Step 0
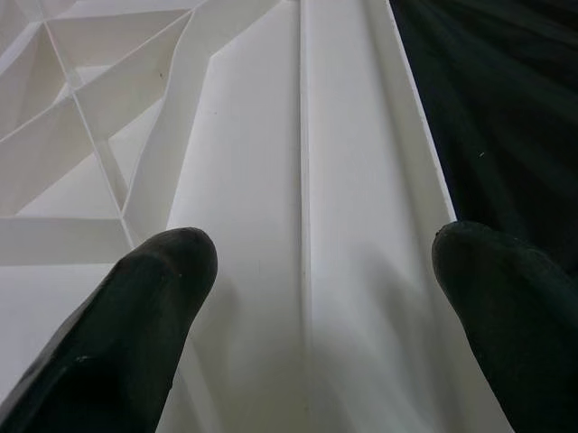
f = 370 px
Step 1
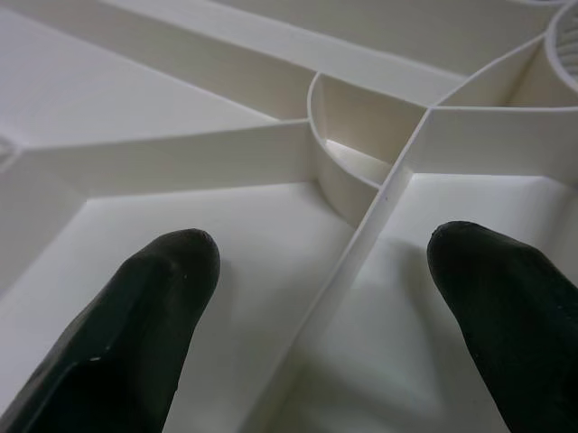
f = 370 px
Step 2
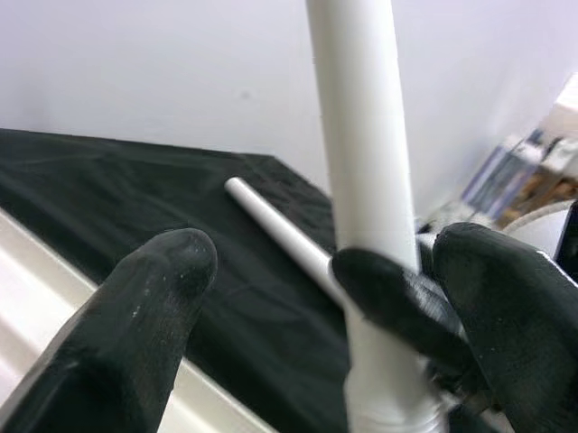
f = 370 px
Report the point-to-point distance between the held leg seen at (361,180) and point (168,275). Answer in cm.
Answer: 7.8
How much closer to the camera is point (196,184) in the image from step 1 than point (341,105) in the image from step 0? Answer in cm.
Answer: 4.8
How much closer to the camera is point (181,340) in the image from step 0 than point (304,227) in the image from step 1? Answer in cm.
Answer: 5.1
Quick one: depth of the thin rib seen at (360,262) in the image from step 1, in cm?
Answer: 11.1
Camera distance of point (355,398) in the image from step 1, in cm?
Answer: 9.6
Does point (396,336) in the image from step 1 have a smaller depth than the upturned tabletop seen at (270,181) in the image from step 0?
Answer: Yes.
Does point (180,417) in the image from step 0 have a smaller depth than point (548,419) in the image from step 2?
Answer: No.
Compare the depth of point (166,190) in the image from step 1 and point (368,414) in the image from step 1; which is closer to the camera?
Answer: point (368,414) in the image from step 1
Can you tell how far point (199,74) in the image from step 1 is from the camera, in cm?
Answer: 17.5
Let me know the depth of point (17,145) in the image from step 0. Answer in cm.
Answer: 16.3
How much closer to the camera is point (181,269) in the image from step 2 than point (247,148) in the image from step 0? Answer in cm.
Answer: 11.1
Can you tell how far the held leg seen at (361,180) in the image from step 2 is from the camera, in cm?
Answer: 12.9
